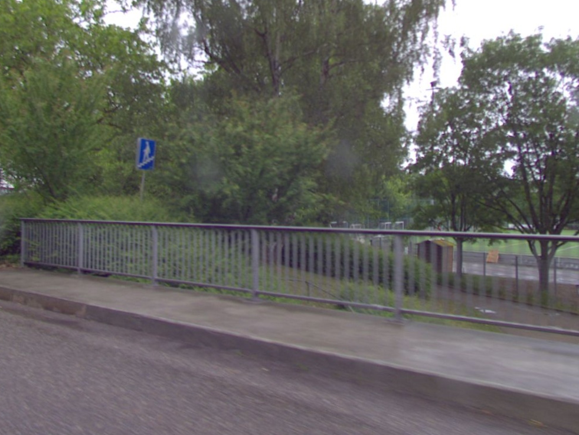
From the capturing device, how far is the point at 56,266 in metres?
11.1

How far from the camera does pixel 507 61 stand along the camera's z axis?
26989 millimetres

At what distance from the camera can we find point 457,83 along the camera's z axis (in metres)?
34.2

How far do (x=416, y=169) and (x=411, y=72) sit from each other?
778 inches

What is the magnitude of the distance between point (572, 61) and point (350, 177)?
42.7 feet

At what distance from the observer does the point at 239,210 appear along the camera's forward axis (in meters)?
12.0

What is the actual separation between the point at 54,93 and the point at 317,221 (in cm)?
609

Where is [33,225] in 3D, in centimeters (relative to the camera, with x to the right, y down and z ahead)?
(-538, 16, 1210)

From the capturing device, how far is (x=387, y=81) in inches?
720

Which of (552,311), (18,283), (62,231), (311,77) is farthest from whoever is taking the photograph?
(552,311)

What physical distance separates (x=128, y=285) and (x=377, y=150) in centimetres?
1385

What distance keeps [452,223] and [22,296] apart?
34075mm

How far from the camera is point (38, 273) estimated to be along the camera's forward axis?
38.0 ft

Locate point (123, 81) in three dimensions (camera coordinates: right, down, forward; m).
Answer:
(-5.59, -4.43, 19.29)

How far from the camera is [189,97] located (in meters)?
19.6

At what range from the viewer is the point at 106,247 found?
11.0m

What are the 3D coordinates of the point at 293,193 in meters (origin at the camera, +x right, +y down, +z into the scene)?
(0.07, -0.54, 13.69)

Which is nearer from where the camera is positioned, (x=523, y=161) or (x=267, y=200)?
(x=267, y=200)

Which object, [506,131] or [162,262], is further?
[506,131]

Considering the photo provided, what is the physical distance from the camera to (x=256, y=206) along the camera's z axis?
12619mm

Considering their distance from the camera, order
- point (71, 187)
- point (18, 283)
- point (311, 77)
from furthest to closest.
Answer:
point (311, 77), point (71, 187), point (18, 283)

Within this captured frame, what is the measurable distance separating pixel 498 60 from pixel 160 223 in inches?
792

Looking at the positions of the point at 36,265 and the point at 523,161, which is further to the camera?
the point at 523,161
